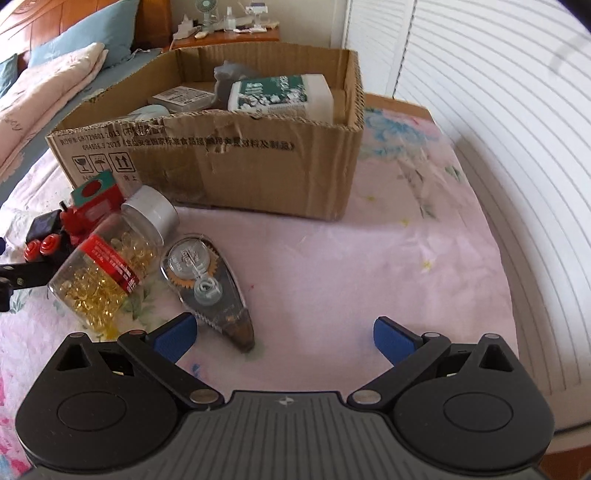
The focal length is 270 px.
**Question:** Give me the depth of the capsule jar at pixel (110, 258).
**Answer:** 13.1 cm

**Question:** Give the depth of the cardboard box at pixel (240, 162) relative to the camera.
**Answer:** 15.9 cm

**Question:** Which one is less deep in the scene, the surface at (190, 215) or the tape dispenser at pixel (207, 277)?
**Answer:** the tape dispenser at pixel (207, 277)

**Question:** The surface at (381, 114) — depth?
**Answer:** 30.4 cm

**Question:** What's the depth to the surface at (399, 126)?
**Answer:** 28.9 cm

